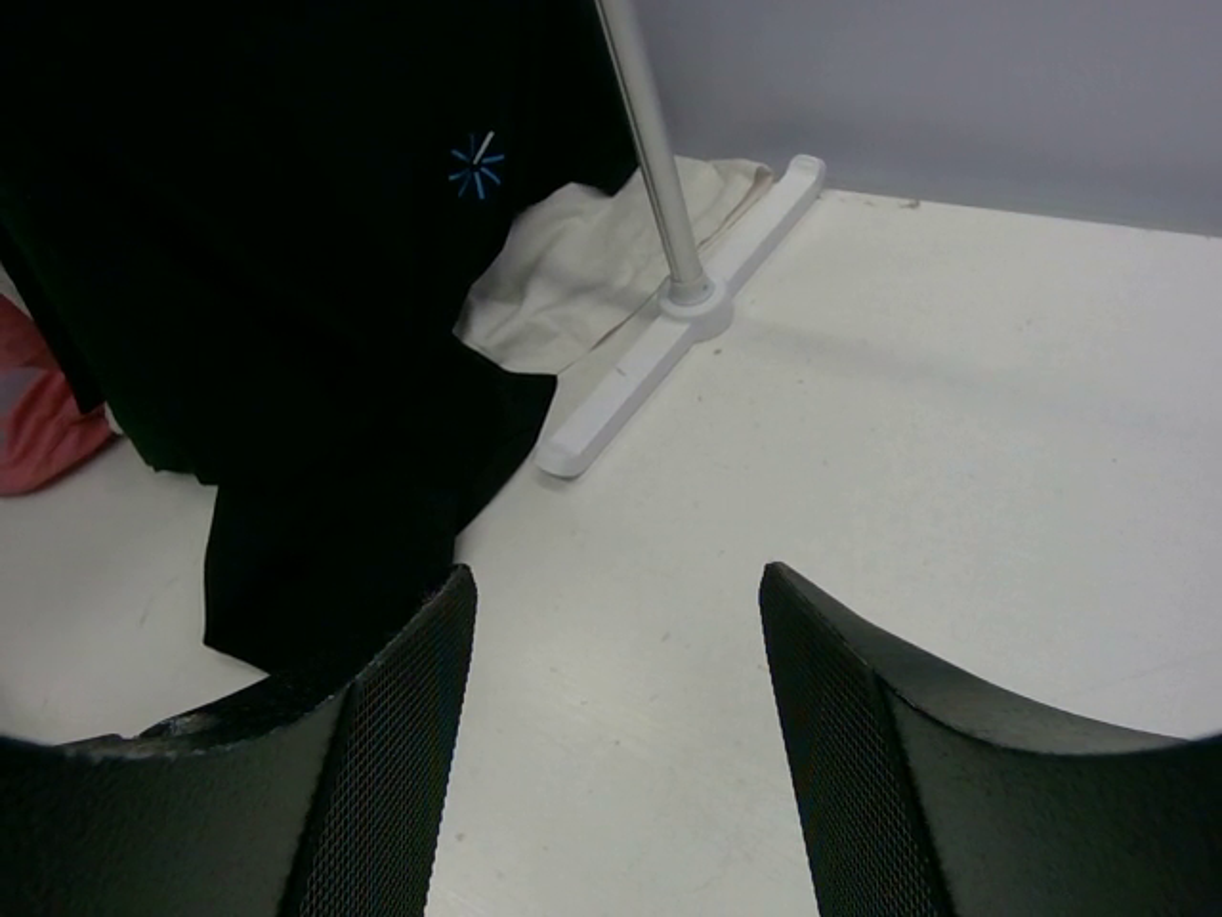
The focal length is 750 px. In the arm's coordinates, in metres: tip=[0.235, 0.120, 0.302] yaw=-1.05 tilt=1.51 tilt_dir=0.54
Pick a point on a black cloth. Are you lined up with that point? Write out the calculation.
Black cloth: pixel (249, 228)
Spot straight below the gripper: (766, 836)
Error right in the image ~ -0.273 m
Error up in the image ~ 0.330 m
Image right, in the arm's axes = (cos(yaw), sin(yaw)) = (cos(-1.05), sin(-1.05)) = (0.498, -0.867)
Image up, in the arm's axes = (-sin(yaw), cos(yaw)) = (0.867, 0.498)
Move = error right * image right + error up * image up = -0.273 * (0.498, -0.867) + 0.330 * (0.867, 0.498) = (0.150, 0.401) m
Target = tip + move = (0.235, 0.120) + (0.150, 0.401) = (0.385, 0.521) m
Length of the move = sqrt(0.150**2 + 0.401**2) = 0.428 m
Lined up (within 0.02 m)? 0.428 >= 0.02, so no
